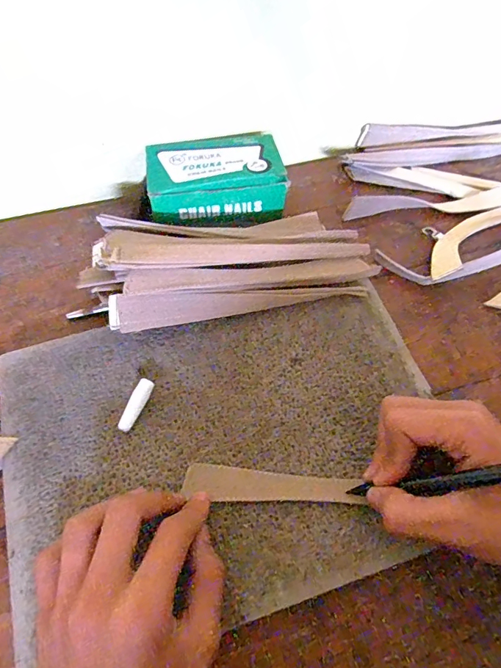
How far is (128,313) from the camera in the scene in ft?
0.998

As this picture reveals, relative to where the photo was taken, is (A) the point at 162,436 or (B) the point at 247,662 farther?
(A) the point at 162,436

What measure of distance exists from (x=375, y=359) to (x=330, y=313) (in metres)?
0.050

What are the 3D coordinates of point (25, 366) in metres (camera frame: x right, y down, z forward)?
(-0.163, 0.024, 0.310)

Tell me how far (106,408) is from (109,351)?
0.045 metres

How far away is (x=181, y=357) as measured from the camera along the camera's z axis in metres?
0.319

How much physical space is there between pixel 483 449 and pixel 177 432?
0.601 feet

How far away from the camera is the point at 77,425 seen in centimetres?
29.0

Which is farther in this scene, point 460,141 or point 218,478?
point 460,141

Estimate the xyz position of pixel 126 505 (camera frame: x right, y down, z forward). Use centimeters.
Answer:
(-6.6, 9.1, 22.8)

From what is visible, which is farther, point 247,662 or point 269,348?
point 269,348

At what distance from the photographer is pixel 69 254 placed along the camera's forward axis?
0.387 m

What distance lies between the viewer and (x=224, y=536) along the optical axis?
0.843ft

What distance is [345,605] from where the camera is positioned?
25.9 cm

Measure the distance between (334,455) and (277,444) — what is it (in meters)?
0.039

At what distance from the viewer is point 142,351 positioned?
0.321 m

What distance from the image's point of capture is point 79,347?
319 mm

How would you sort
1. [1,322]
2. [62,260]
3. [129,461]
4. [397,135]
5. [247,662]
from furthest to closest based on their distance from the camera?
[397,135]
[62,260]
[1,322]
[129,461]
[247,662]

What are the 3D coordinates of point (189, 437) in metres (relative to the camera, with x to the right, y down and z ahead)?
(-0.041, 0.070, 0.290)

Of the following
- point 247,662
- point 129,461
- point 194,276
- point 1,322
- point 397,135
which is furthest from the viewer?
point 397,135

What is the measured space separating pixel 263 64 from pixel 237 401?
2.478ft

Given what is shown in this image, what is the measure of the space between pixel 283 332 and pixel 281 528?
0.460ft

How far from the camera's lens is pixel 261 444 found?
0.290 meters
